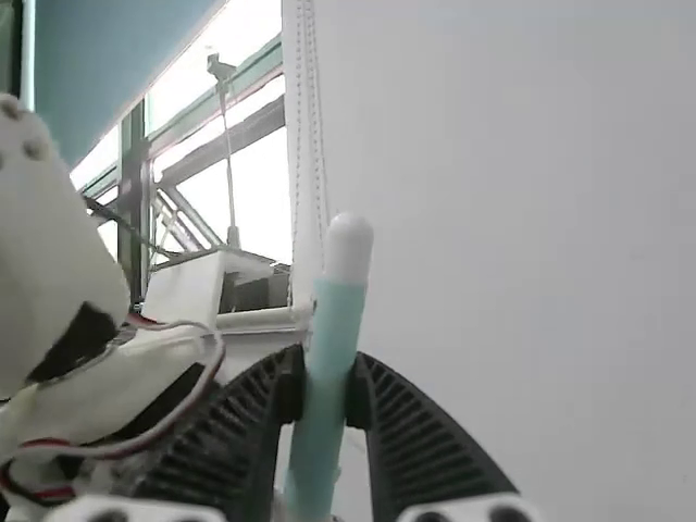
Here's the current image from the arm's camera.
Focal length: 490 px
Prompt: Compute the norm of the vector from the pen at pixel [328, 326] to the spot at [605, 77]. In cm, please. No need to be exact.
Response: 39 cm

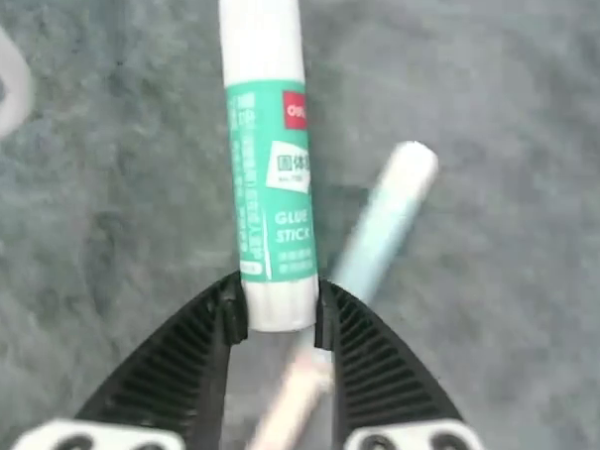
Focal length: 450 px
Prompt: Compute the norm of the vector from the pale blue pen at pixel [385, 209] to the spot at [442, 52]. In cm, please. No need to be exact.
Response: 5 cm

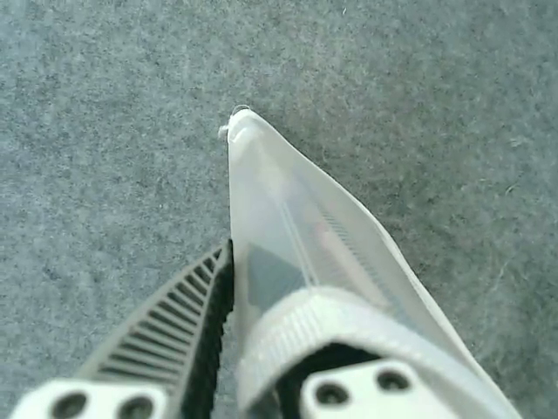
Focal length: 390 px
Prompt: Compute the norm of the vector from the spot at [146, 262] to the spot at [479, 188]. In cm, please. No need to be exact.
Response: 26 cm

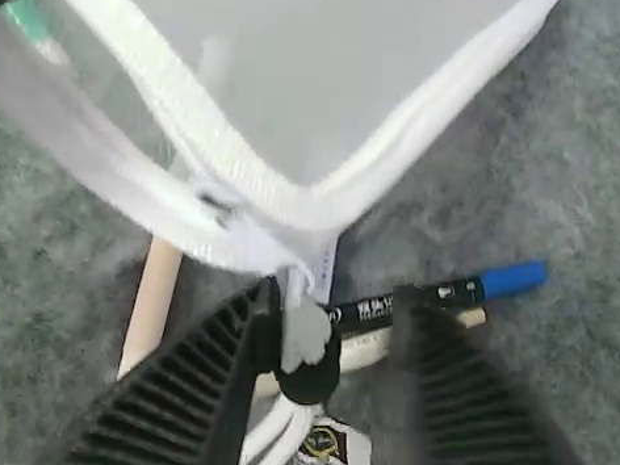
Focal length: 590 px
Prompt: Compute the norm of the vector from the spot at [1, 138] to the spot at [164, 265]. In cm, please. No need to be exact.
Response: 8 cm

